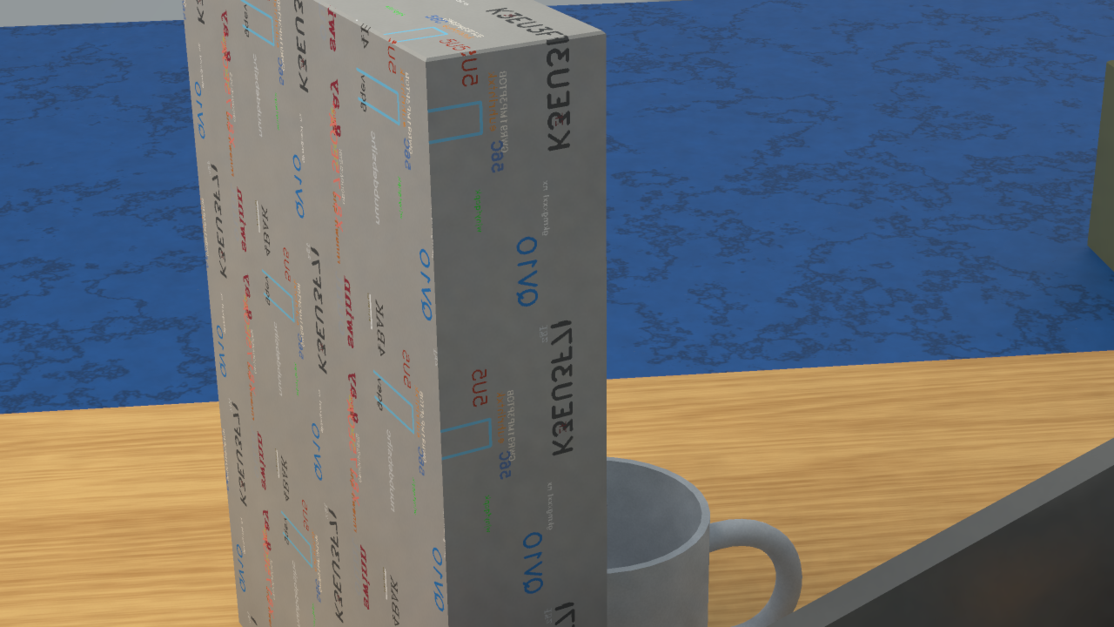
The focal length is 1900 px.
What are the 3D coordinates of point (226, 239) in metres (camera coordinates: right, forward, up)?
(-0.118, 0.677, 0.027)

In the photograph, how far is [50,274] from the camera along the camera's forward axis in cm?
323.8

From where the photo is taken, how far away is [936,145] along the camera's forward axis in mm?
3816

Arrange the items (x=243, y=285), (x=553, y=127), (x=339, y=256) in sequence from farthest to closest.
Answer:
(x=243, y=285), (x=339, y=256), (x=553, y=127)

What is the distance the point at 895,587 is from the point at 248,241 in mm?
251

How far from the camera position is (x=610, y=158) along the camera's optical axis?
3770 mm

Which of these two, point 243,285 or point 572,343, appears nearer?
point 572,343

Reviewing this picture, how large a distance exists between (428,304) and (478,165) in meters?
0.042

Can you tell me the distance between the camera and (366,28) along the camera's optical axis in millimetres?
524

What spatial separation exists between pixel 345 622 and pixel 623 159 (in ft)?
10.325

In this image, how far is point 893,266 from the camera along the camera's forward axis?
322.5 centimetres

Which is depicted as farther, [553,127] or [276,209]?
[276,209]

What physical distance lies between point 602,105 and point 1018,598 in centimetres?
21.8

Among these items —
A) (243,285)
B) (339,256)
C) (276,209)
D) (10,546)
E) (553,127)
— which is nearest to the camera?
(553,127)

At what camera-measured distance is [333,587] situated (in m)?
0.650

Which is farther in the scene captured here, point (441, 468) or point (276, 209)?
point (276, 209)

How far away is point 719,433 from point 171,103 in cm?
339.7

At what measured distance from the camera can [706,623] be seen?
695 millimetres

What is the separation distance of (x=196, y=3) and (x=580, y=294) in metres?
0.199

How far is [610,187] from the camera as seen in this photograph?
3610 millimetres

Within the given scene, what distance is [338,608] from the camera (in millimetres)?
649

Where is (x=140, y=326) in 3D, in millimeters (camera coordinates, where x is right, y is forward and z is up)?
(-664, 3030, -22)

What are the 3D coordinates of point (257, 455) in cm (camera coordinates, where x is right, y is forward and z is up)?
(-11.0, 69.8, -5.2)
